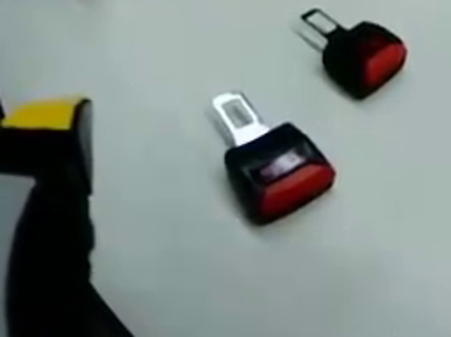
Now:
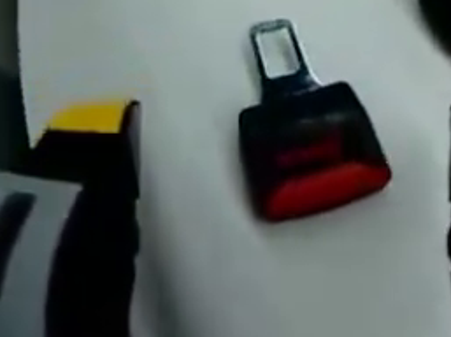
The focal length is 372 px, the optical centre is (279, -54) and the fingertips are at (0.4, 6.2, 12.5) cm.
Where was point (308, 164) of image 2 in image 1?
[280, 176]
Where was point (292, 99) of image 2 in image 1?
[256, 139]
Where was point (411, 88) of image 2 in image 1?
[330, 123]
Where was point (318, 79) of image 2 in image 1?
[269, 125]
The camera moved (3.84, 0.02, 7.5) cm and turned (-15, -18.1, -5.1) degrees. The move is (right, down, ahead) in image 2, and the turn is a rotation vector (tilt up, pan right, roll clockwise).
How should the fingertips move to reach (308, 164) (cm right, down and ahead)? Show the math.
In image 1: (280, 176)
Lens distortion: too large to triangulate
Estimated depth ~ 11.0 cm
Right of the camera ~ 1.0 cm
Down from the camera ~ 7.4 cm
From the fingertips = (right, down, depth) - fingertips = (1.0, 7.4, 11.0) - (0.4, 6.2, 12.5) = (0.6, 1.2, -1.5) cm
Is that point where the fingertips would close? maybe
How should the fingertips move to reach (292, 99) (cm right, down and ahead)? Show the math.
In image 1: (256, 139)
Lens distortion: too large to triangulate
Estimated depth ~ 13.2 cm
Right of the camera ~ 0.5 cm
Down from the camera ~ 5.8 cm
From the fingertips = (right, down, depth) - fingertips = (0.5, 5.8, 13.2) - (0.4, 6.2, 12.5) = (0.1, -0.4, 0.7) cm
Is that point where the fingertips would close? maybe
